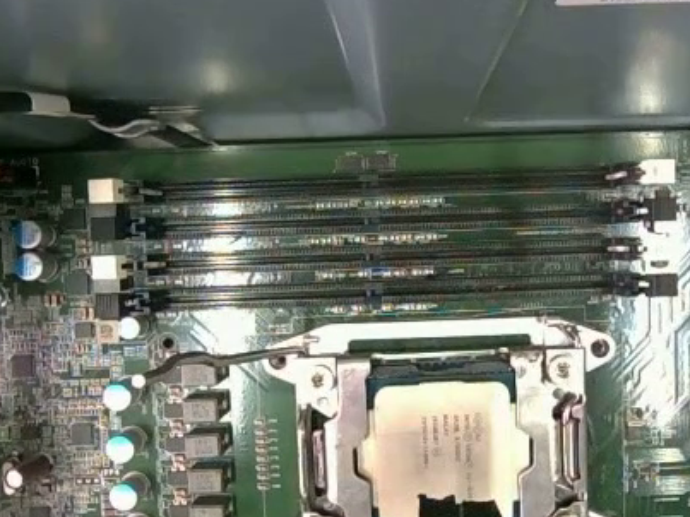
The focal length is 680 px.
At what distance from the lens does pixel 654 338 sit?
194 millimetres

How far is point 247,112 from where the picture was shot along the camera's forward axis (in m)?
0.179

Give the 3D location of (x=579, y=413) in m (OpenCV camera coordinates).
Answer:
(0.068, 0.045, 0.190)

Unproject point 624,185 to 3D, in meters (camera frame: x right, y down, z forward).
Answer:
(0.079, -0.021, 0.185)

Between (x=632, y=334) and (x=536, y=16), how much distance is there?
125 millimetres

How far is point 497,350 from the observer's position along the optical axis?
0.637 feet

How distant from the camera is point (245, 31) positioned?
0.374 ft

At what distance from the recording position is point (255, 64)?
5.31 inches

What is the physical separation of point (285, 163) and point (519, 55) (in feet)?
0.311

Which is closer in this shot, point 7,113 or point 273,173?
point 7,113

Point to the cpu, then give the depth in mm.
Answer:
(440,435), 192 mm

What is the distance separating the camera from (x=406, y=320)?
0.199 m

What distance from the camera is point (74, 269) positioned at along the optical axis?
0.209 metres

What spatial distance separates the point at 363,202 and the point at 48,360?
4.14 inches

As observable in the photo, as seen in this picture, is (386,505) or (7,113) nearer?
(7,113)

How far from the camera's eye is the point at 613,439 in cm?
19.6

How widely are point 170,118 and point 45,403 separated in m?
0.094

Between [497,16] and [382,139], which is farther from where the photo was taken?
[382,139]
